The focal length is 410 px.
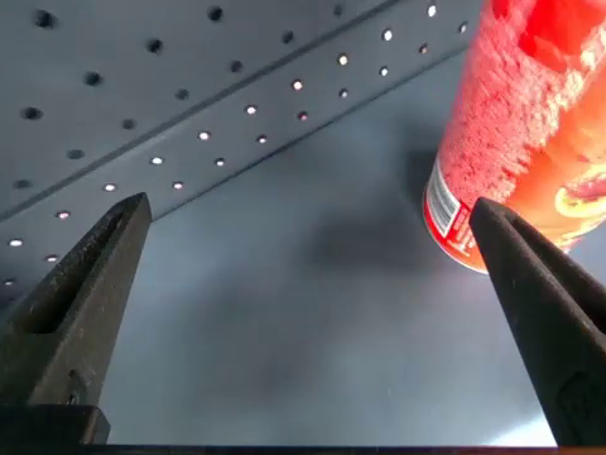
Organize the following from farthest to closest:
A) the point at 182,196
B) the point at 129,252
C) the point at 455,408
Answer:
the point at 182,196 > the point at 455,408 > the point at 129,252

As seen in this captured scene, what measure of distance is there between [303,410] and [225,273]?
0.232ft

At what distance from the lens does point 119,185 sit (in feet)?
0.612

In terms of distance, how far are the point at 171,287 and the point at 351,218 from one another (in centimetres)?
9.4

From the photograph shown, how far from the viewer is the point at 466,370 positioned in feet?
0.548

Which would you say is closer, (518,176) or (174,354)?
(518,176)

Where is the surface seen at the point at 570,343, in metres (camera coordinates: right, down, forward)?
(0.053, 0.023, 0.084)

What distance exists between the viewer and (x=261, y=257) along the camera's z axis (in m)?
0.198

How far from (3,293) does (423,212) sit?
216 mm

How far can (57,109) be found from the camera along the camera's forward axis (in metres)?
0.144

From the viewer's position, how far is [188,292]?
194mm

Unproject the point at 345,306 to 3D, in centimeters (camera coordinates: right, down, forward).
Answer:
(1.8, 3.5, 18.4)

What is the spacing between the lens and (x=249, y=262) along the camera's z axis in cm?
19.7

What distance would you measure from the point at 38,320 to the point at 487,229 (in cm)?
11.4

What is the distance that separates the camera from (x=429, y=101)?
0.223 m

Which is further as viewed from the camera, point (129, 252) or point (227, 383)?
point (227, 383)

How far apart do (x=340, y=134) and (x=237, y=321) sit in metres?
0.110

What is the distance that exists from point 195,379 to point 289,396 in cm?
4.3

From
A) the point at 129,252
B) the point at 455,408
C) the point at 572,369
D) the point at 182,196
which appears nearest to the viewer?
the point at 572,369

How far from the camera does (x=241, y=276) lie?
19.5cm

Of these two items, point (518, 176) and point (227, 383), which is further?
point (227, 383)

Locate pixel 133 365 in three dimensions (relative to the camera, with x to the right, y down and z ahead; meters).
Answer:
(-0.078, 0.063, 0.182)

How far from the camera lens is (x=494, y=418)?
0.158m
